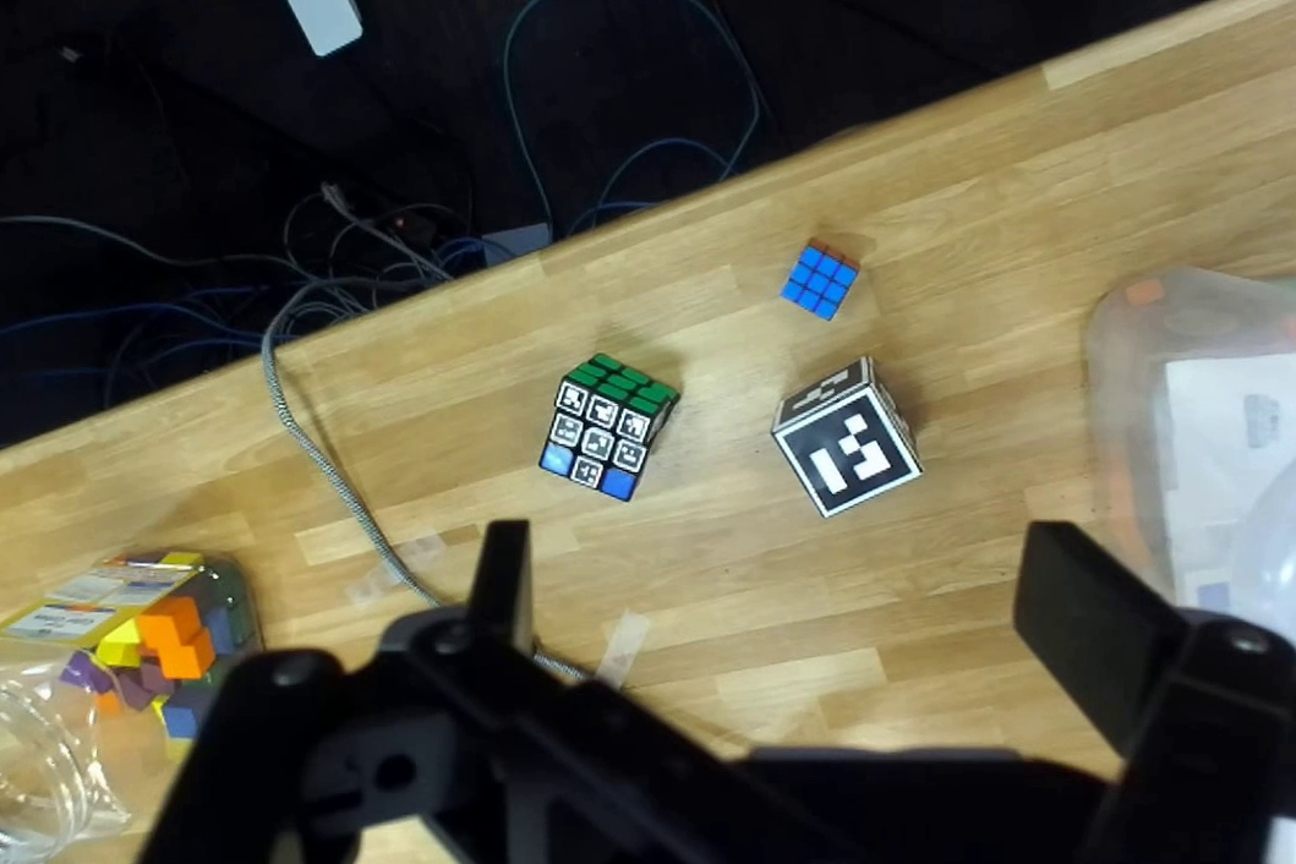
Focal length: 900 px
Of the container and the desk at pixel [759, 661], the one in front from the camera's view is the container.
A gripper closing on the small blue-topped cube at pixel [821, 279] needs an opening of about 31 millimeters.
The depth of the black-and-white tagged cube at pixel [848, 447] is 463 millimeters.
The z-distance from the camera to the patterned cube at pixel [600, 433] is 489 millimeters.
